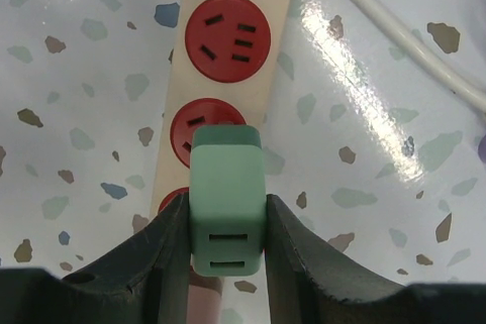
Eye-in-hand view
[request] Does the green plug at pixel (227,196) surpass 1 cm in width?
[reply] Yes.
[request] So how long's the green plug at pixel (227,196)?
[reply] Approximately 5.5 cm.
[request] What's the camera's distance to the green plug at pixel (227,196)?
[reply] Approximately 13.2 cm.
